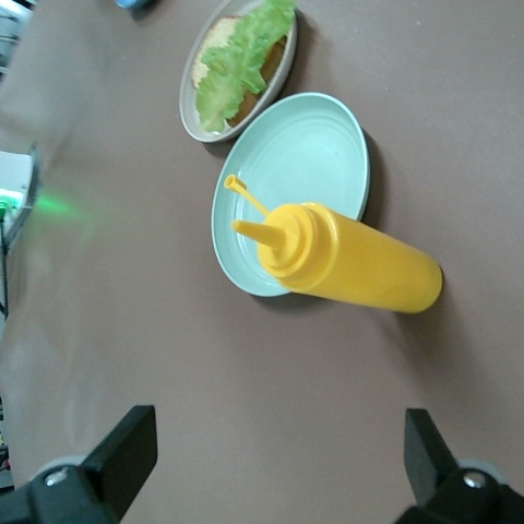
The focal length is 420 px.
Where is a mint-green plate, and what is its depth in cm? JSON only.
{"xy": [301, 153], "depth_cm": 42.1}
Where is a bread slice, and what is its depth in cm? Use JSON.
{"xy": [221, 32], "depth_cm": 51.9}
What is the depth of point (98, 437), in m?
0.572
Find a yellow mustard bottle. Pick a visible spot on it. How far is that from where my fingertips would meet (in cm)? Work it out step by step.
Where the fingertips would meet: pixel (285, 417), depth ≈ 16.4 cm
Yellow mustard bottle: pixel (321, 253), depth ≈ 20.2 cm
Ahead = object depth - fingertip depth = 20.2 - 16.4 = 3.8 cm
Right of the fingertips ≈ 1.5 cm
Down from the fingertips ≈ -6.5 cm
Straight-line distance = √(ahead² + right² + down²) = √(3.8² + 1.5² + (-6.5)²) = 7.7 cm
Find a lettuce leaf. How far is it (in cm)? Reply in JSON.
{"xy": [234, 64], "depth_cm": 46.0}
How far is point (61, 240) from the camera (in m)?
0.791
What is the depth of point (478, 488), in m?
0.100
